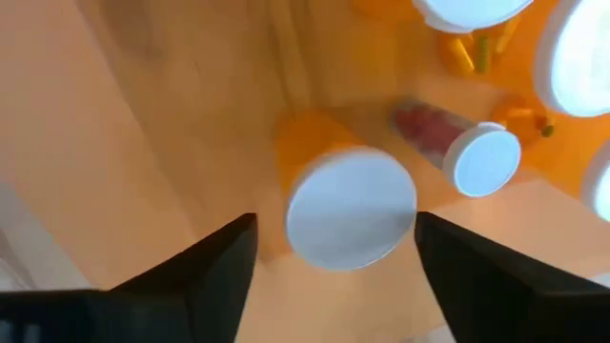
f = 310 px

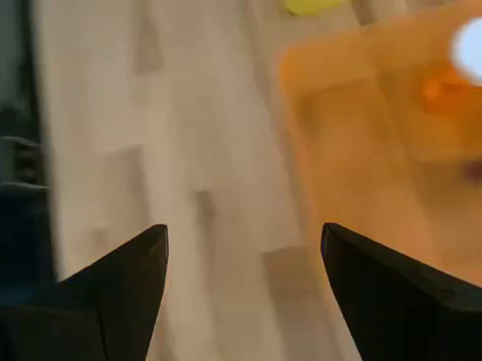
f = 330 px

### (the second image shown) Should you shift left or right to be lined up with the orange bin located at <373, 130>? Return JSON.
{"value": "right"}

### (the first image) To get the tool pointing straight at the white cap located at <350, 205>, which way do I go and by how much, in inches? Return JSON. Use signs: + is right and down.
{"right_in": 0.0, "down_in": -0.5}

